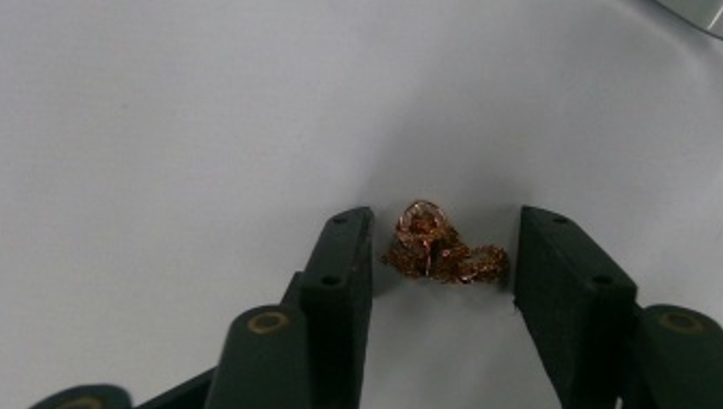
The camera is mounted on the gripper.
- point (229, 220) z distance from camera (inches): 4.2
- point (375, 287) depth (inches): 4.3
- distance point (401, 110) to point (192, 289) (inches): 2.5
